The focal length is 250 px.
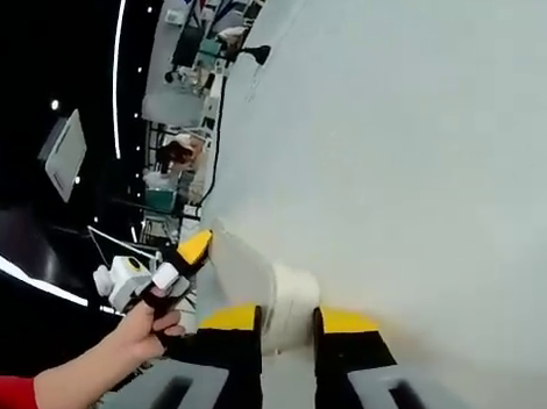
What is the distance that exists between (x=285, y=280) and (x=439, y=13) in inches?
6.27

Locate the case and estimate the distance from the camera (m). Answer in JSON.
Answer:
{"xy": [277, 293], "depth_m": 0.113}

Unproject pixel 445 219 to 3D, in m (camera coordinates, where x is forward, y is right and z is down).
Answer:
(0.072, 0.061, 0.006)

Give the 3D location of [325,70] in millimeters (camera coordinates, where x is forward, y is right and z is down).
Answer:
(174, 41, -108)

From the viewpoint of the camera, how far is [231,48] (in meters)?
3.77

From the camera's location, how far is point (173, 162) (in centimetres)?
248.4

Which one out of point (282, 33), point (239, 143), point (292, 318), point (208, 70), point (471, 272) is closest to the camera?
point (471, 272)

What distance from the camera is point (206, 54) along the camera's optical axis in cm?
340.5

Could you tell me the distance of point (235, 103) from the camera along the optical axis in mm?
562

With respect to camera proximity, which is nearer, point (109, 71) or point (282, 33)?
point (282, 33)

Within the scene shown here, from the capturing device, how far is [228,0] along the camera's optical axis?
3.84m

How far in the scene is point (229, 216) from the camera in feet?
1.25

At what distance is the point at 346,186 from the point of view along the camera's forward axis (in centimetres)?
13.1

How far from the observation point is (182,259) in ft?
0.93

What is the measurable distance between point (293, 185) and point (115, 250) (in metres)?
0.78

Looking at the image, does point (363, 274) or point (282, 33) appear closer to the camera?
point (363, 274)

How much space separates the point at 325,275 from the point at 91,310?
5.27 metres

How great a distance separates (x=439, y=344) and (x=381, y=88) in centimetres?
12.4
